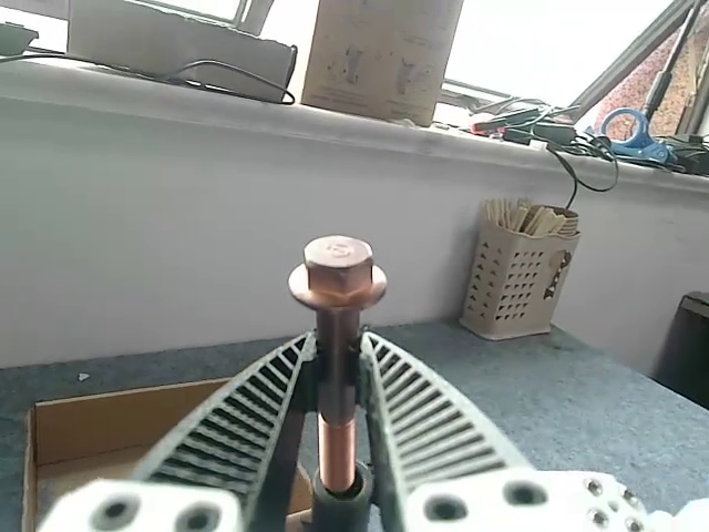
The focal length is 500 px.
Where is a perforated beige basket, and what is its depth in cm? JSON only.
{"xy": [514, 272], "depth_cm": 65.9}
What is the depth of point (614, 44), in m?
1.046
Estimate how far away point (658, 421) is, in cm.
56.6
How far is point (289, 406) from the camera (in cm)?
10.3
